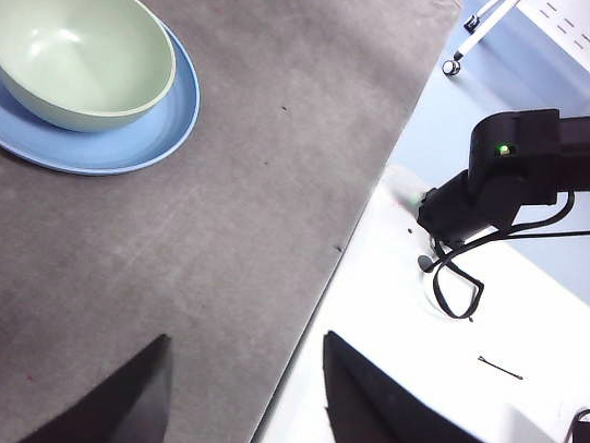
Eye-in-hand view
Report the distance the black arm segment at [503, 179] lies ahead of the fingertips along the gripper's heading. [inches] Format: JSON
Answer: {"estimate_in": 11.7}
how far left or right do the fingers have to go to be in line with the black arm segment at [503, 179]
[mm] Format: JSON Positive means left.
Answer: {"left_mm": -210}
